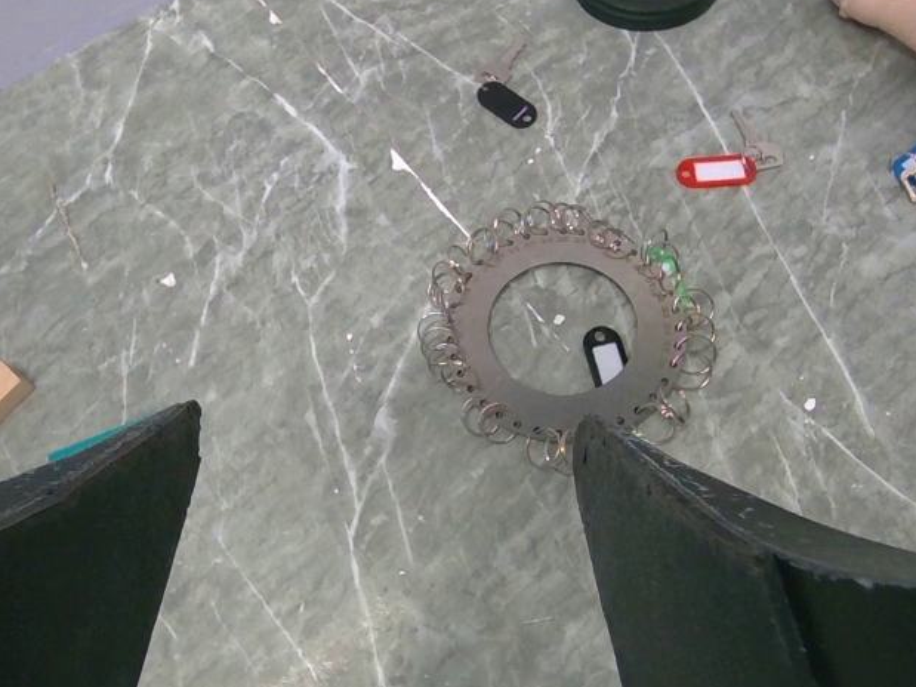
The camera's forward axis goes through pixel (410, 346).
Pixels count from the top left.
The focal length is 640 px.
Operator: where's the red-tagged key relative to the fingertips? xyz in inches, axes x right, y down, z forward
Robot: (8.2, -5.1, 10.3)
